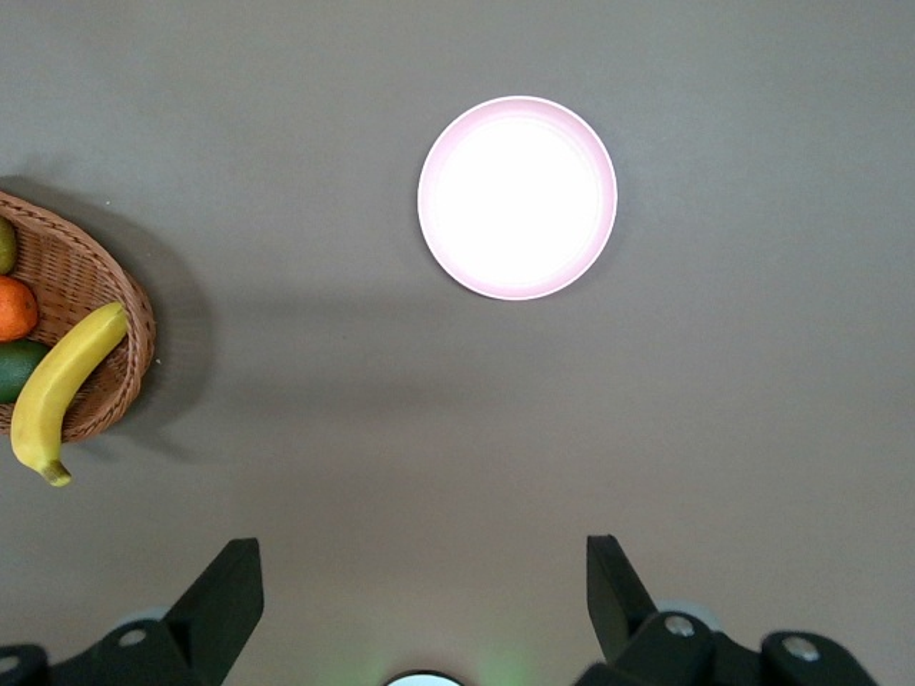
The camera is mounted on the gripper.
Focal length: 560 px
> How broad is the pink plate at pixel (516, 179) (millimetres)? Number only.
195
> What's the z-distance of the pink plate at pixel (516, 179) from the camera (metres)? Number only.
0.555
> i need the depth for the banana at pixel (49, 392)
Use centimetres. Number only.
55.5
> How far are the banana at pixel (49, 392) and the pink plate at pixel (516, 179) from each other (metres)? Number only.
0.519
